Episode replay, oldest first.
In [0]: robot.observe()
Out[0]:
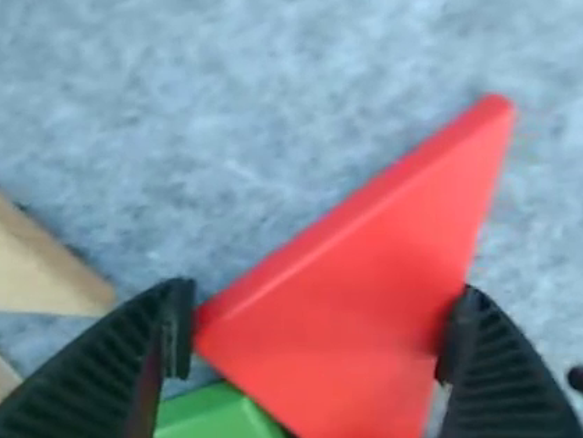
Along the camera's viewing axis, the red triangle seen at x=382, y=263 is 11 cm out.
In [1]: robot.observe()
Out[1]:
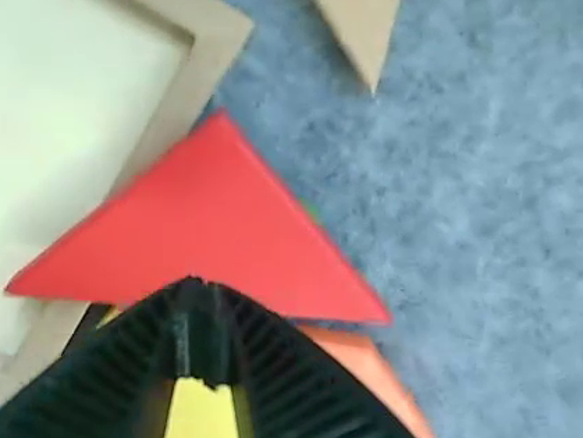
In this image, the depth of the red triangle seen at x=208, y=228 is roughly 15 cm.
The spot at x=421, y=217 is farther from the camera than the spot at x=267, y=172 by 2 cm.
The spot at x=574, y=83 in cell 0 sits 10 cm from the camera.
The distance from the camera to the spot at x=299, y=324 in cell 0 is 11 cm.
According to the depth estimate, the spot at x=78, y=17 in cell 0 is 9 cm from the camera.
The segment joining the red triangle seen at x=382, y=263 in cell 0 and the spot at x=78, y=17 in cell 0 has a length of 6 cm.
